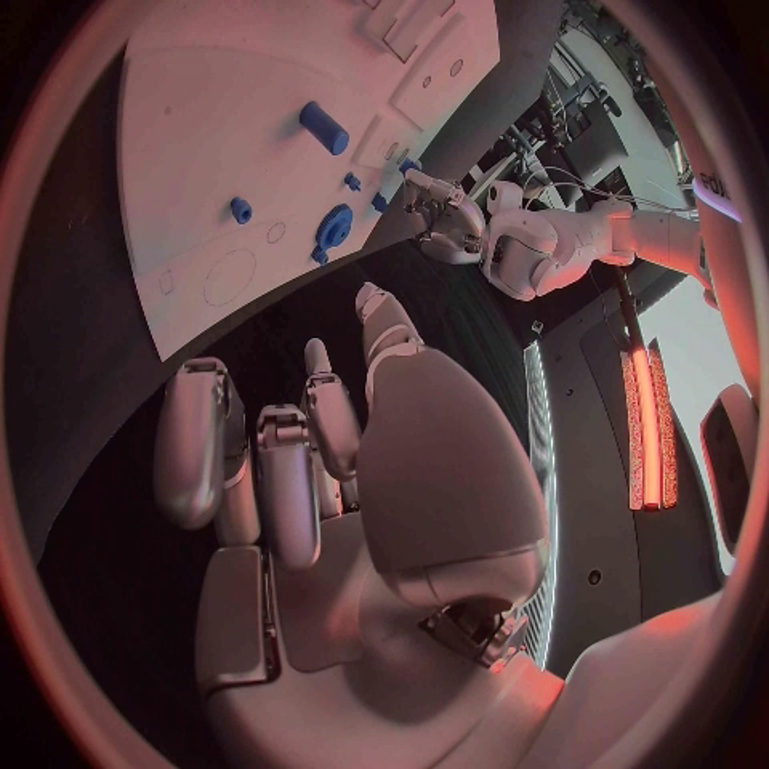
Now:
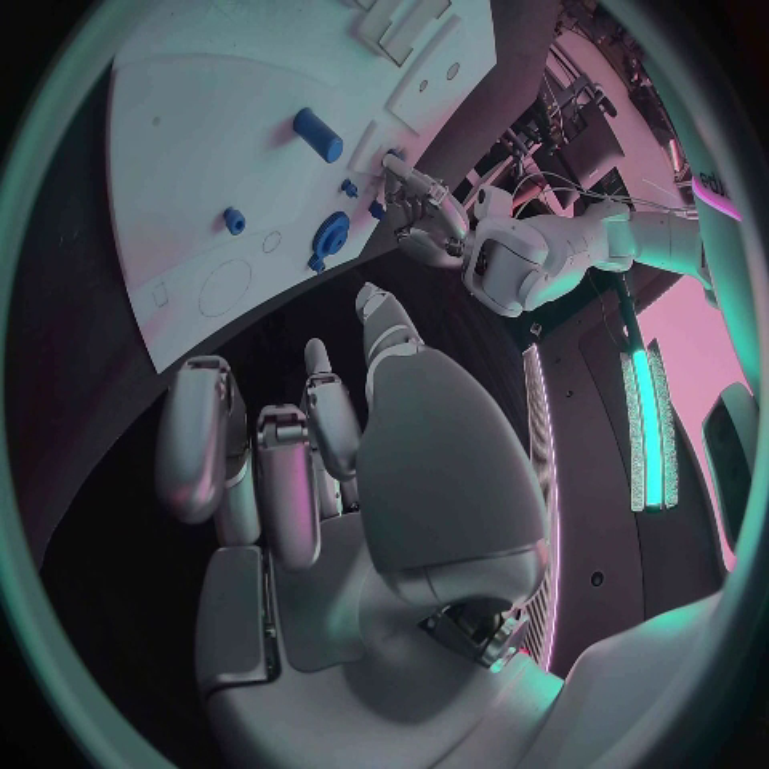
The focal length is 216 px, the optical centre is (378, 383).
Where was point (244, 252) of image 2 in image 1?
[249, 242]
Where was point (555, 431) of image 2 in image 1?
[555, 430]
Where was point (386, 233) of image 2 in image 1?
[390, 227]
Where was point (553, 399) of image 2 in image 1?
[553, 398]
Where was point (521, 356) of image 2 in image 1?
[522, 354]
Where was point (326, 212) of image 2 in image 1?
[329, 204]
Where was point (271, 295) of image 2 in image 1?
[275, 286]
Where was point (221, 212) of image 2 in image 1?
[228, 201]
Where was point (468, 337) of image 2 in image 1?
[470, 333]
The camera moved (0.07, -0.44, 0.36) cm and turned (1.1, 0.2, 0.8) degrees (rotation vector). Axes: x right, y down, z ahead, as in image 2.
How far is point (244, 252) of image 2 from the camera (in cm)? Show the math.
Same point in image 1: (249, 242)
Lens distortion: too large to triangulate
Depth by eye ≈ 16.8 cm
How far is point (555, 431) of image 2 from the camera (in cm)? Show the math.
Same point in image 1: (555, 430)
Lens distortion: too large to triangulate
Depth by eye ≈ 143.7 cm
